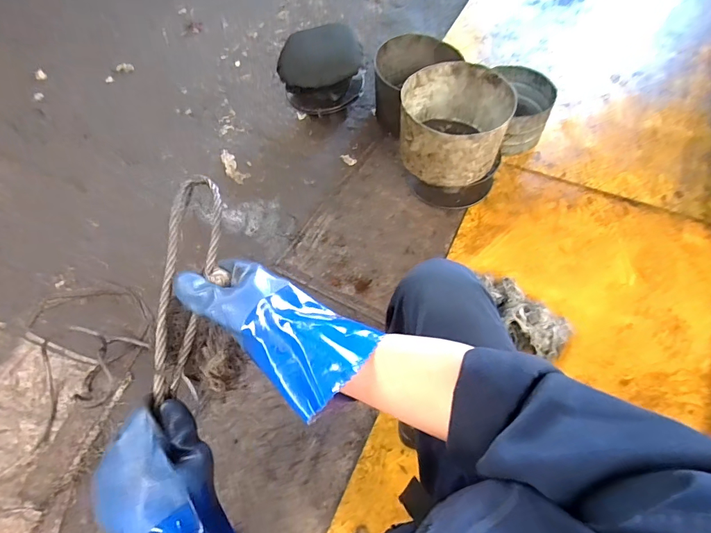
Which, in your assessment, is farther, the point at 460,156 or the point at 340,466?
the point at 460,156

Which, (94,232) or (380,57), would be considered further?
(380,57)

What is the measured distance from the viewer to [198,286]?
0.40 m

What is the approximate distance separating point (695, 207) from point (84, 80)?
2049mm

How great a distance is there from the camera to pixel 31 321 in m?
1.01

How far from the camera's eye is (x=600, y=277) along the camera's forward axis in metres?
1.04

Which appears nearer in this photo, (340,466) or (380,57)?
(340,466)

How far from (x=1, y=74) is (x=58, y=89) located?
0.25m

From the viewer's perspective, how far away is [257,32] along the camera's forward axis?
1.66 m

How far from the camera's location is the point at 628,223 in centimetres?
110.6

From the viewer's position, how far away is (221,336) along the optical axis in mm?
416

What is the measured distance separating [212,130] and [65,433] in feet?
3.17

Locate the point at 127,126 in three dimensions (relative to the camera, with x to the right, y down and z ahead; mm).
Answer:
(-774, -474, 1360)

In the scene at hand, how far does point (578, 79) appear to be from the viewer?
1453 millimetres

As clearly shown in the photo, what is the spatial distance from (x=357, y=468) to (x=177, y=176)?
99.3cm

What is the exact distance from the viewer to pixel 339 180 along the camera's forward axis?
1235 mm

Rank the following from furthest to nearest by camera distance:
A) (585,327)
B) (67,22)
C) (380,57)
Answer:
(67,22)
(380,57)
(585,327)

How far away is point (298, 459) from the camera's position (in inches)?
33.37

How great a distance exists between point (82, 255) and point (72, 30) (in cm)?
114.4

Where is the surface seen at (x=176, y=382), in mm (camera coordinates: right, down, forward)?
(-180, 116, 402)

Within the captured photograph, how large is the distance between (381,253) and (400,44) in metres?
0.73

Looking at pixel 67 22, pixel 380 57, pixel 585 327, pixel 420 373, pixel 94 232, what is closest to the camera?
pixel 420 373

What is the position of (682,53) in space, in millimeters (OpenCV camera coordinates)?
(1289, -841, 1596)
